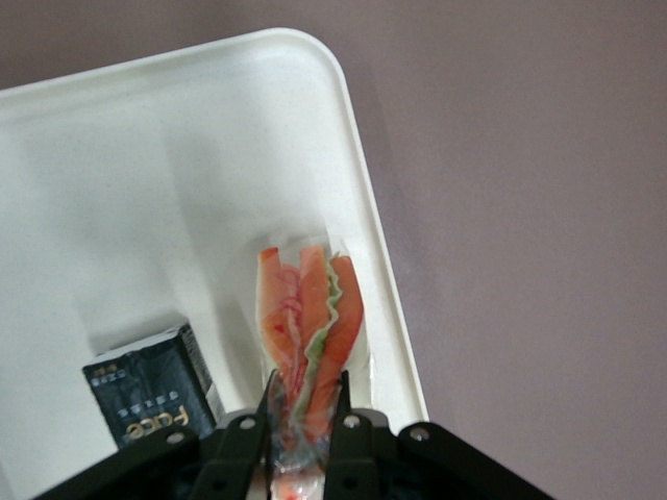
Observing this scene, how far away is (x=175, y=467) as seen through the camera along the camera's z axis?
9.8 centimetres

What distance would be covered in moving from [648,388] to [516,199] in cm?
17.0

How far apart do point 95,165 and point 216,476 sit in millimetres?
201

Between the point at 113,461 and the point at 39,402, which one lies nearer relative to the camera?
the point at 113,461

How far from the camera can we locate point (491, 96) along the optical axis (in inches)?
9.51

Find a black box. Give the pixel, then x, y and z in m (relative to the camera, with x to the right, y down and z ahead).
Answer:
[151, 386], at (-0.097, 0.071, 0.208)

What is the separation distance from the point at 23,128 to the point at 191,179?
0.091 m

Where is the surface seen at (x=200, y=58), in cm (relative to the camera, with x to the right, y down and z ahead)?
(-7.5, -10.5, 21.9)

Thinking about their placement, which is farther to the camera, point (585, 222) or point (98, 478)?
point (585, 222)

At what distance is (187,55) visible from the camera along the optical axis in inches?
8.48

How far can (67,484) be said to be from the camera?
0.282 feet

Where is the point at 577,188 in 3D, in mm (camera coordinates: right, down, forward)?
(154, -40, 255)

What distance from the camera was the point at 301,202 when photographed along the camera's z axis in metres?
0.235

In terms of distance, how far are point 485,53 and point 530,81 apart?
3.4 centimetres

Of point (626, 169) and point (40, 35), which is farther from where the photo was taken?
point (626, 169)

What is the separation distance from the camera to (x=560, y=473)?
280mm

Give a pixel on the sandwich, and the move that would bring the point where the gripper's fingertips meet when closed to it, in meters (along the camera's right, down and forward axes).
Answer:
[307, 323], offset (-0.002, -0.024, 0.007)

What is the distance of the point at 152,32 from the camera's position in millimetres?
217

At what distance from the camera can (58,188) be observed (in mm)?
220
